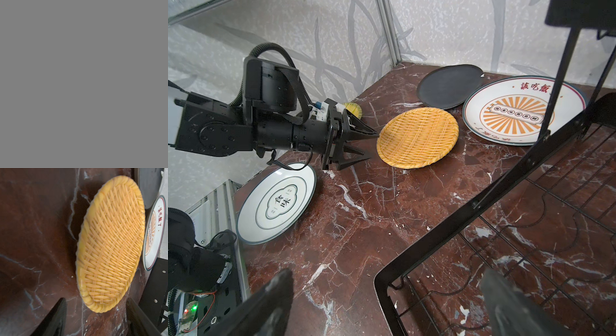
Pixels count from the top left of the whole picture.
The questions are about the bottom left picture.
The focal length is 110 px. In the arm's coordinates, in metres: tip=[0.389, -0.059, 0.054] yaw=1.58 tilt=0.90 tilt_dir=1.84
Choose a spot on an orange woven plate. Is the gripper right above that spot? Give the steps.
Orange woven plate: at (109, 244)
Where the gripper would land: (63, 283)
Offset right in the picture ≈ 0.076 m
Offset up in the picture ≈ 0.024 m
Picture right, in the arm's axes = (cos(yaw), sin(yaw)) = (cos(1.58), sin(1.58)) = (-0.009, 1.000)
Picture up, in the arm's axes = (-sin(yaw), cos(yaw)) = (-1.000, -0.009)
Move = offset right × picture right + offset up × picture up = 0.076 × (-0.009, 1.000) + 0.024 × (-1.000, -0.009) = (-0.025, 0.076) m
Goal = tip + move = (0.389, -0.059) + (-0.025, 0.076) = (0.364, 0.017) m
Distance to move = √((-0.025)² + 0.076²) = 0.080 m
Lined up (within 0.02 m)? 0.080 ≥ 0.02, so no
